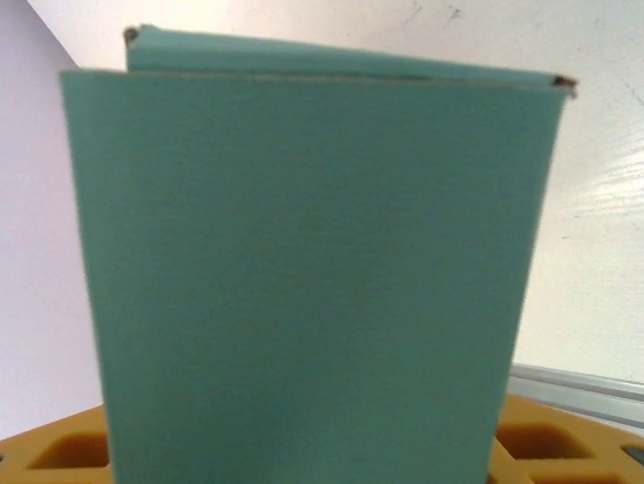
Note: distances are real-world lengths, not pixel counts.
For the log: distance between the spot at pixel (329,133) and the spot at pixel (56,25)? 76.0cm.
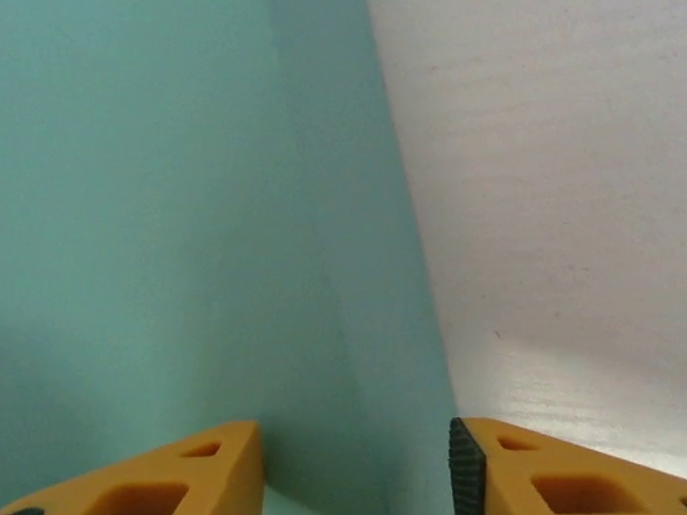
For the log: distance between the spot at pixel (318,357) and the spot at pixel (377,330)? 1.3cm.
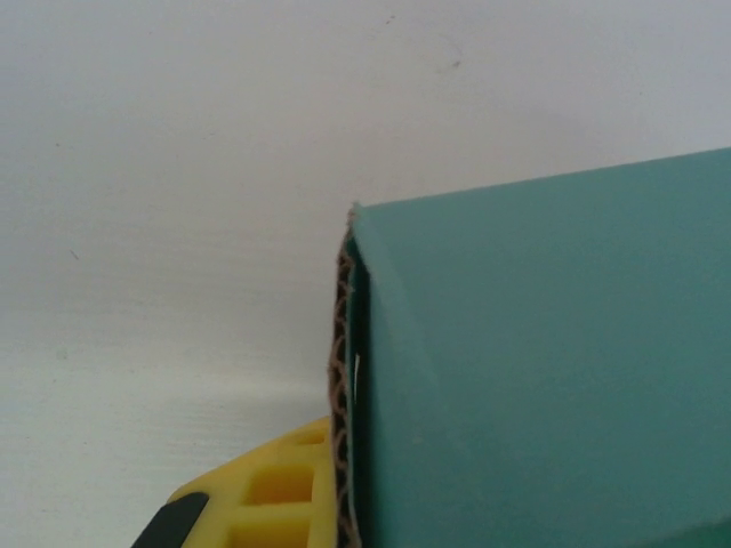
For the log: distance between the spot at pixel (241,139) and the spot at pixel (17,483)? 15.1cm.
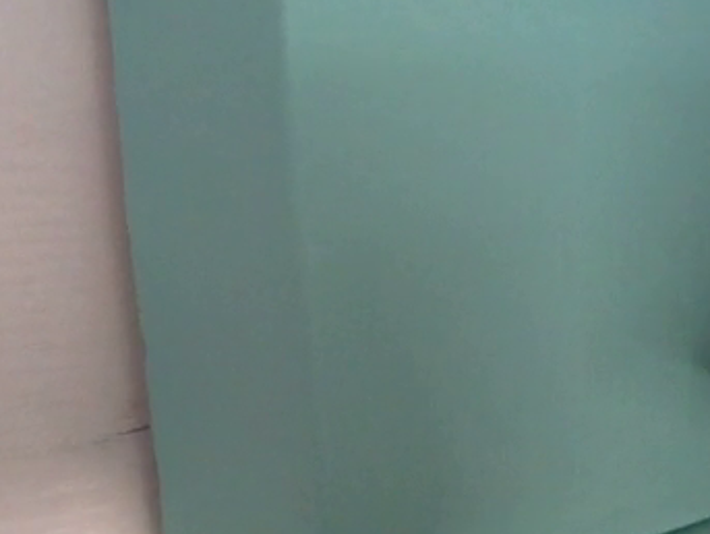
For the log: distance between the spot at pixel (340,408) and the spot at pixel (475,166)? 4.0cm.
